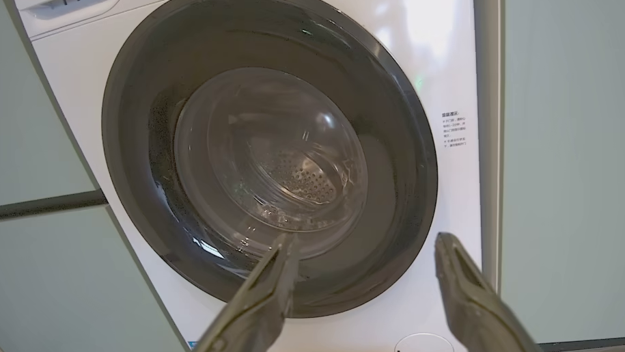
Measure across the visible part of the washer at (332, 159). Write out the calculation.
Real span ~ 60.6 cm
Opposite edges: (87, 159), (477, 159)
Apparent span = 477 - 87 = 390 px
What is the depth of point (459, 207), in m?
0.508
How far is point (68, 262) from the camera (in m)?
0.647
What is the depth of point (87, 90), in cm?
48.1
